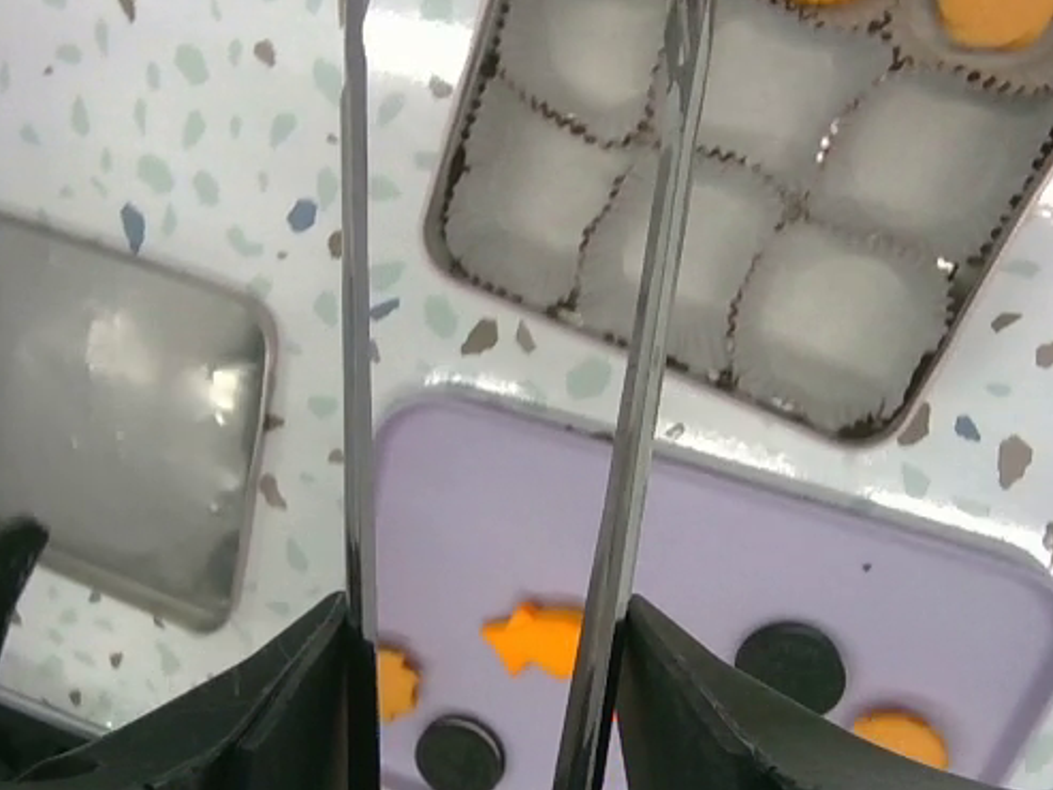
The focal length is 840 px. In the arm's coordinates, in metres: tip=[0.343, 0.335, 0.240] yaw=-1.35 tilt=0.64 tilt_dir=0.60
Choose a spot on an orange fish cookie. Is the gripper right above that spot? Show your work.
Orange fish cookie: at (1002, 28)
Where the gripper would land: (636, 409)
Offset right in the picture: about 0.113 m
Offset up in the picture: about 0.132 m
Picture right, in the arm's axes = (cos(yaw), sin(yaw)) = (cos(-1.35), sin(-1.35)) = (0.219, -0.976)
Picture up, in the arm's axes = (-sin(yaw), cos(yaw)) = (0.976, 0.219)
Move = offset right * picture right + offset up * picture up = 0.113 * (0.219, -0.976) + 0.132 * (0.976, 0.219) = (0.154, -0.081) m
New position = tip + move = (0.343, 0.335) + (0.154, -0.081) = (0.497, 0.254) m
Length of the move = sqrt(0.154^2 + (-0.081)^2) = 0.174 m
Lined up (within 0.02 m)? 0.174 >= 0.02, so no
